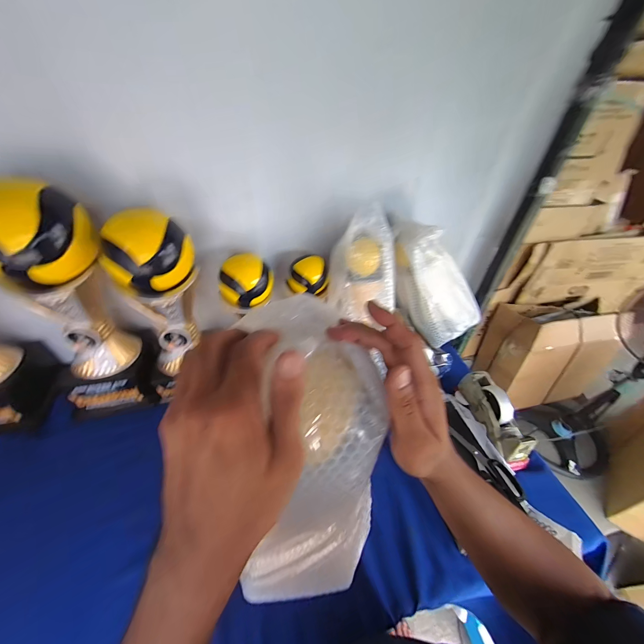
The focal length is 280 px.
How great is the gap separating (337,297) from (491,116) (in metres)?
0.58

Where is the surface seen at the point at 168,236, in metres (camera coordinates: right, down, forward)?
(-0.296, -0.164, 0.544)

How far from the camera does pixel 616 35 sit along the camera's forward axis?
482 mm

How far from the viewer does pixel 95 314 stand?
62.4 cm

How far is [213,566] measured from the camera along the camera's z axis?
160mm

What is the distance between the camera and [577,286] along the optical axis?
142.3 centimetres

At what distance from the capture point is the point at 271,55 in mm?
724

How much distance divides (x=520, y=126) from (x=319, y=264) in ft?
1.81

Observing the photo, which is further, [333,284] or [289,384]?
[333,284]

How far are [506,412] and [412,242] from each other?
455 mm

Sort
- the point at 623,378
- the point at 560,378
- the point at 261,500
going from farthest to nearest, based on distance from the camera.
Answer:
the point at 560,378
the point at 623,378
the point at 261,500

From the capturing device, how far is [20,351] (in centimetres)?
70.0

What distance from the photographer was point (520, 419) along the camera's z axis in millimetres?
1480

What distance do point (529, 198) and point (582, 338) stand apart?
108.6 cm

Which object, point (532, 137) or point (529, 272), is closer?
point (532, 137)

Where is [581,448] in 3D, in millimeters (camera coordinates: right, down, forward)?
(1222, 598, 1331)

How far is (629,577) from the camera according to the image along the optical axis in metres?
1.19

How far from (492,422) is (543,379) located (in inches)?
52.32

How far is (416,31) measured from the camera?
69.7 centimetres

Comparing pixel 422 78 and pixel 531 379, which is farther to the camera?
pixel 531 379

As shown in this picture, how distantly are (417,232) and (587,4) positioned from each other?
471 mm

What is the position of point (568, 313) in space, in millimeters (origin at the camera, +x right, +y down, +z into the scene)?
(1157, -40, 1323)

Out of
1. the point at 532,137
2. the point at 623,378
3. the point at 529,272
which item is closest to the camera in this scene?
the point at 532,137
